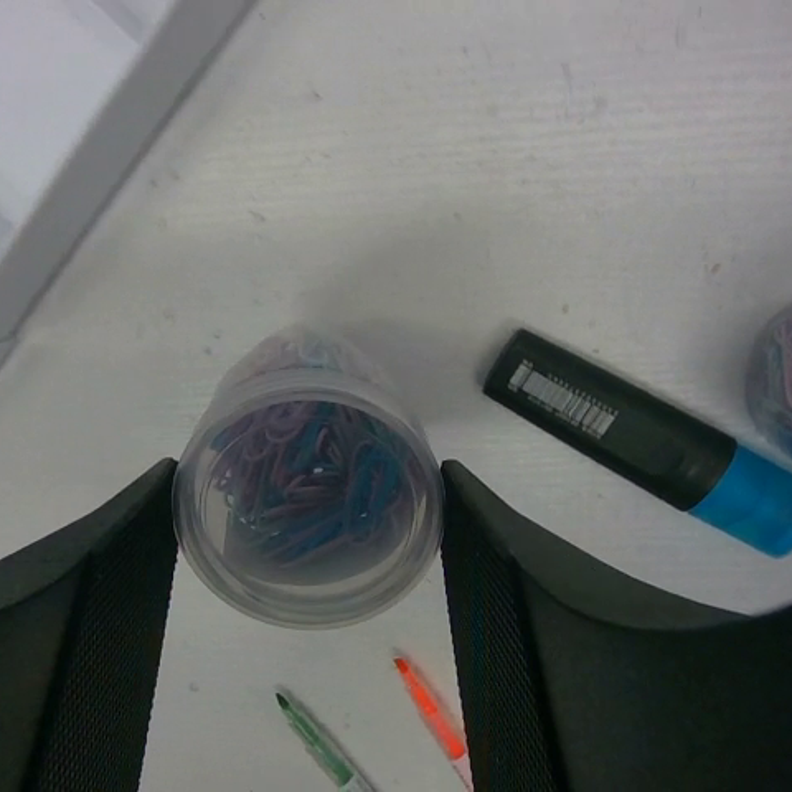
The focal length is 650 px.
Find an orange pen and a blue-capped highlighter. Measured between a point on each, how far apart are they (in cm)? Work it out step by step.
Orange pen: pixel (439, 721), depth ≈ 24.6 cm
Blue-capped highlighter: pixel (637, 436), depth ≈ 19.1 cm
Gap across the image ≈ 12.4 cm
Depth gap = 24.6 - 19.1 = 5.5 cm
Total distance = sqrt(gap across the image^2 + depth gap^2) = sqrt(12.4^2 + 5.5^2) = 13.6 cm
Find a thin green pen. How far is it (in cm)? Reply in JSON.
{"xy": [315, 738], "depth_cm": 26.0}
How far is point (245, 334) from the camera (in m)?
0.221
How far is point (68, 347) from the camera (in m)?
0.234
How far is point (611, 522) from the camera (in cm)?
21.5
